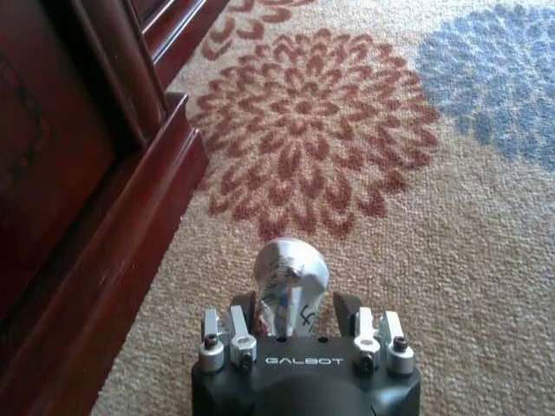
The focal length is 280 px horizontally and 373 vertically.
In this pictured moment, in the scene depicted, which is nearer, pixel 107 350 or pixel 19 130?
pixel 19 130

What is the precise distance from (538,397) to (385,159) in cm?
17.7

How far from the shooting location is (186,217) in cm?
29.0

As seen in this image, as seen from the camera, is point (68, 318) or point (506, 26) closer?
point (68, 318)

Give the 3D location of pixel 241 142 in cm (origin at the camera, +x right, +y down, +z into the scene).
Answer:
(-4.7, -6.1, 33.2)

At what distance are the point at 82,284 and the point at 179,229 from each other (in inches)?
3.81

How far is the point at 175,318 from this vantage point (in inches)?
9.22

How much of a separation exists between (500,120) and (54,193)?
39.9 centimetres

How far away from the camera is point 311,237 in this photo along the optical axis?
0.25 meters

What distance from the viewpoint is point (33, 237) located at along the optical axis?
0.601ft

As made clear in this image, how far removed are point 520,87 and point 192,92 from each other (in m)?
0.40

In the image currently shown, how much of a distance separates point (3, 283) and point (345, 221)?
24.5 centimetres

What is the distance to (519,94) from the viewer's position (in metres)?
0.30

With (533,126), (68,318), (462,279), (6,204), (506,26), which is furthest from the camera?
(506,26)

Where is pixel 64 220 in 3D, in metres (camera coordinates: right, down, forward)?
(-0.156, 0.005, 0.201)

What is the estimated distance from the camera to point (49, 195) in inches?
7.50

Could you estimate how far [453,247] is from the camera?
0.749 ft

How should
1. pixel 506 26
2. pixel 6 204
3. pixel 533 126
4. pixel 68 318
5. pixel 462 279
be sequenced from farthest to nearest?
1. pixel 506 26
2. pixel 533 126
3. pixel 462 279
4. pixel 68 318
5. pixel 6 204

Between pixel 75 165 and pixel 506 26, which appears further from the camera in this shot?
pixel 506 26

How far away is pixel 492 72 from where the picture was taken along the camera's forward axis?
0.33m

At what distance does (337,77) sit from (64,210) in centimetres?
31.3

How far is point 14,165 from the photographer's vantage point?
16.9cm

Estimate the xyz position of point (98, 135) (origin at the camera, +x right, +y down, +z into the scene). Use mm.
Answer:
(-143, -45, 219)
